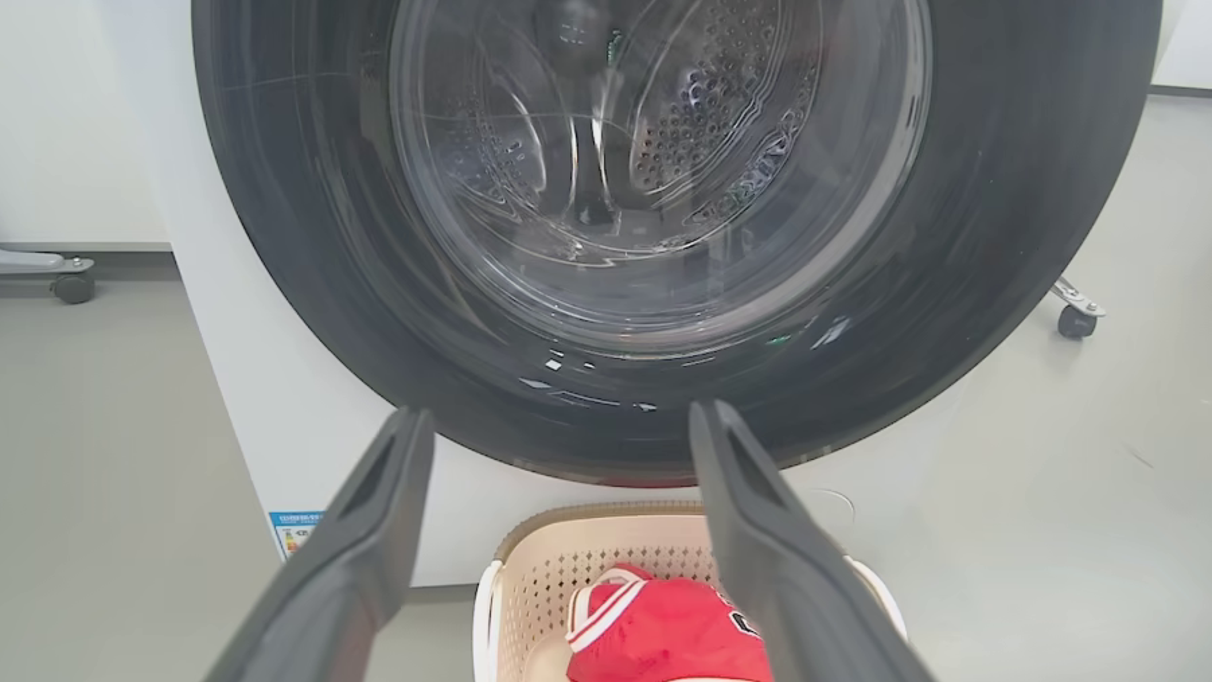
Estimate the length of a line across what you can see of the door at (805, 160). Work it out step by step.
Real size ≈ 44.8 cm
Edges: (217, 160), (1125, 160)
Apparent size = 1125 − 217 = 908 px
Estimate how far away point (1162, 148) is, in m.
1.933
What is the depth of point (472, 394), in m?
0.418
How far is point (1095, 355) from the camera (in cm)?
98.7
